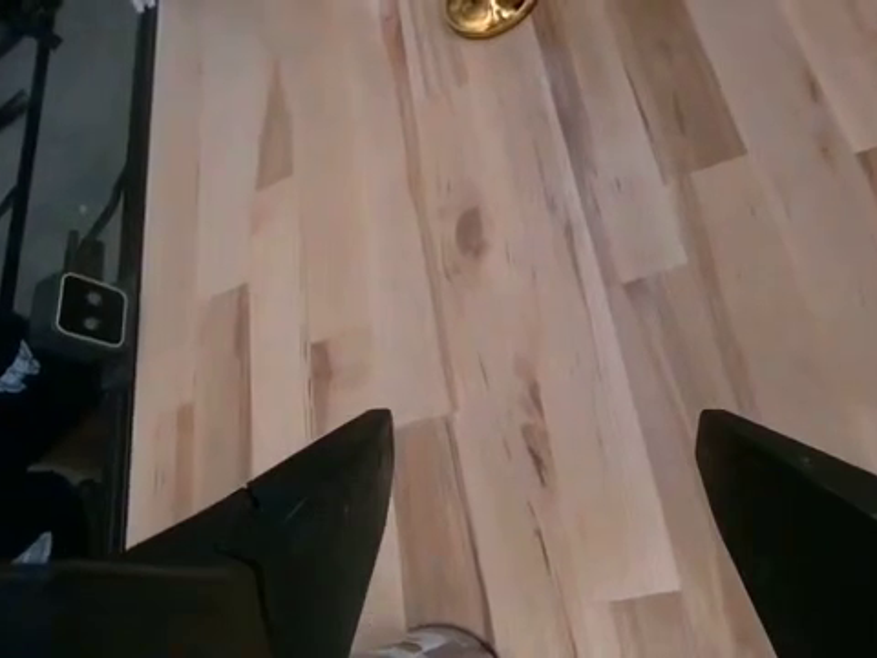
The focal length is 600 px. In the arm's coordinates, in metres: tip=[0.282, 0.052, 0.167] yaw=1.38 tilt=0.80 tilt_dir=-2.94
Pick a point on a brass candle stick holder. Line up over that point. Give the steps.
Brass candle stick holder: at (479, 26)
Where the gripper would land: (675, 508)
Error right in the image ~ -0.090 m
Error up in the image ~ 0.304 m
Image right, in the arm's axes = (cos(yaw), sin(yaw)) = (cos(1.38), sin(1.38)) = (0.190, 0.982)
Image up, in the arm's axes = (-sin(yaw), cos(yaw)) = (-0.982, 0.190)
Move = error right * image right + error up * image up = -0.090 * (0.190, 0.982) + 0.304 * (-0.982, 0.190) = (-0.316, -0.031) m
New position = tip + move = (0.282, 0.052) + (-0.316, -0.031) = (-0.034, 0.021) m
Length of the move = sqrt((-0.316)**2 + (-0.031)**2) = 0.318 m
Lined up already (within 0.02 m)? 0.318 >= 0.02, so no
